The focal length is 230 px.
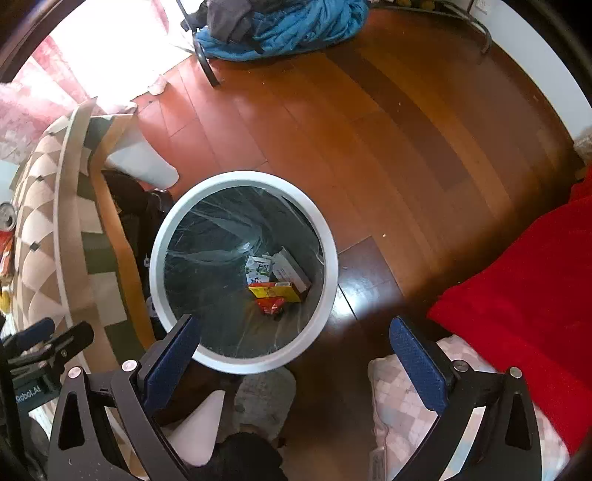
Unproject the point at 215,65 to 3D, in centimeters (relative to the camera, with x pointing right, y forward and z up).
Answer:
(-30.7, 63.7, 73.4)

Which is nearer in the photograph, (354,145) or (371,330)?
(371,330)

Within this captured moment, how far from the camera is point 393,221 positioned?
50.2 cm

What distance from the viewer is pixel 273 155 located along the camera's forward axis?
1.835 feet

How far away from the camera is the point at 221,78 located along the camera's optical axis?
62.2 centimetres

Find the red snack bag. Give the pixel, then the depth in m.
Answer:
(269,305), 0.457 m

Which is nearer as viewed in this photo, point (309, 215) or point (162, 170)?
point (309, 215)

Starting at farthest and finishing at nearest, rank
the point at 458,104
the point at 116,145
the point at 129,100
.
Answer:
the point at 129,100 → the point at 458,104 → the point at 116,145

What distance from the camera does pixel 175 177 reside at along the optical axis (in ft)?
1.906

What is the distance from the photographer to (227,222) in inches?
14.42

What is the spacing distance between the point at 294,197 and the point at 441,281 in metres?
0.441

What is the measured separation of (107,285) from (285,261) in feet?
1.113

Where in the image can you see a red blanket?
(518, 296)

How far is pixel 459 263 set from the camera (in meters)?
0.468

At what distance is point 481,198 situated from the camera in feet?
1.539

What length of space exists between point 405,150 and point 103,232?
2.284ft

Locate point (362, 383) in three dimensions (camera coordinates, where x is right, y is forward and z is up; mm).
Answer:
(168, 474, -322)

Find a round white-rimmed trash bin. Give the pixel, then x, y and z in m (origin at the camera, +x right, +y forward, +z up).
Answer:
(333, 259), at (0.042, 0.243, -0.008)

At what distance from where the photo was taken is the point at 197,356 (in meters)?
0.252

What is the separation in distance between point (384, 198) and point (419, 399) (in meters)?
0.448
